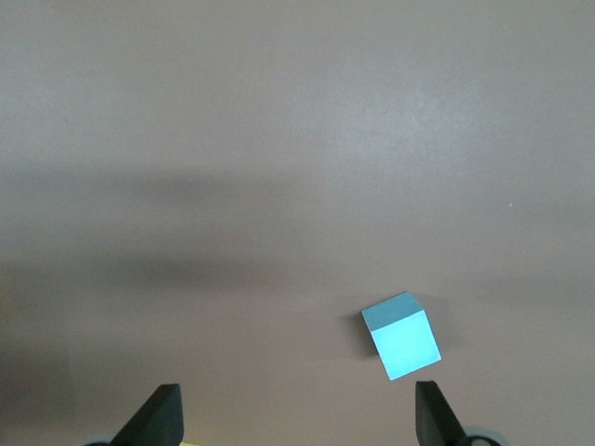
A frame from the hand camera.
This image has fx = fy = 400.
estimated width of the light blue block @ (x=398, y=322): 5.8 centimetres
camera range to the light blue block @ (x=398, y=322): 40.1 centimetres
